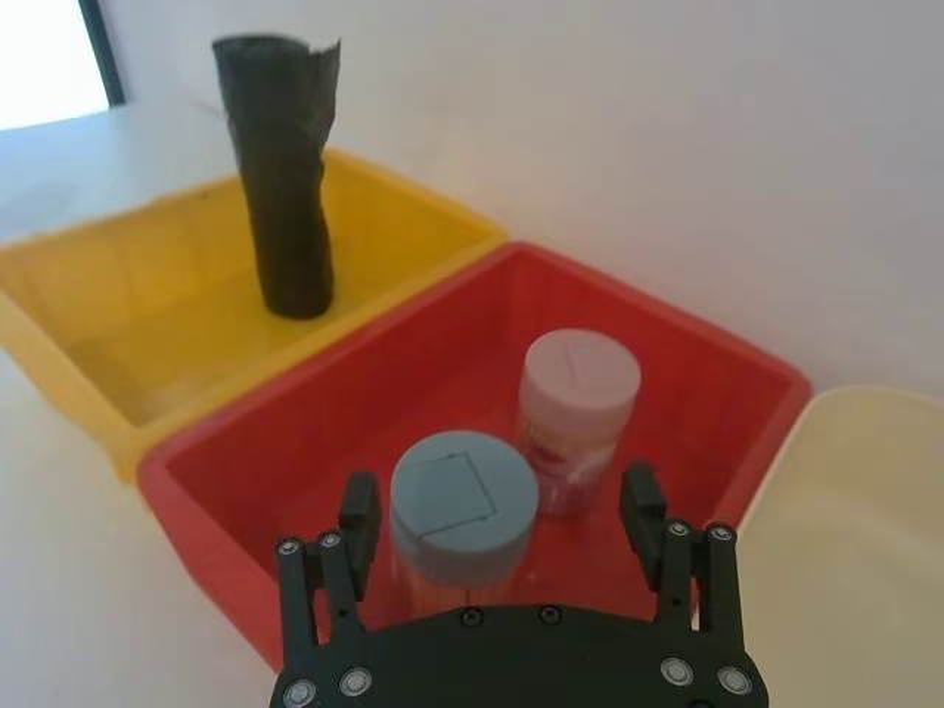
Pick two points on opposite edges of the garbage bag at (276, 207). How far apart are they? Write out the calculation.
Real size ≈ 16.2 cm
Opposite edges: (276, 36), (276, 314)
Size in the image = 314 - 36 = 278 px
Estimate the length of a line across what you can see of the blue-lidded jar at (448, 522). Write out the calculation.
Real size ≈ 4.7 cm
Opposite edges: (391, 528), (534, 514)
Size in the image = √((534 - 391)² + (528 - 514)²) = 144 px
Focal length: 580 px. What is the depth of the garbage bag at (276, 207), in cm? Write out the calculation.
Distance from the camera = focal length · real size / size in the image = 580 · 16.2 / 278 = 33.8 cm
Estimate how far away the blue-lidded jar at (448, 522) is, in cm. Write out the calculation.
Distance from the camera = focal length · real size / size in the image = 580 · 4.7 / 144 = 18.9 cm
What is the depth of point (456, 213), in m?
0.369
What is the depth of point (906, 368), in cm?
32.0
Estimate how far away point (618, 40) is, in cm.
32.9
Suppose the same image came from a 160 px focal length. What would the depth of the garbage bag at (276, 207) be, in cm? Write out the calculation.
Distance from the camera = focal length · real size / size in the image = 160 · 16.2 / 278 = 9.3 cm
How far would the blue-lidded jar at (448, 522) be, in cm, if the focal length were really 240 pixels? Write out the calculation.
Distance from the camera = focal length · real size / size in the image = 240 · 4.7 / 144 = 7.8 cm
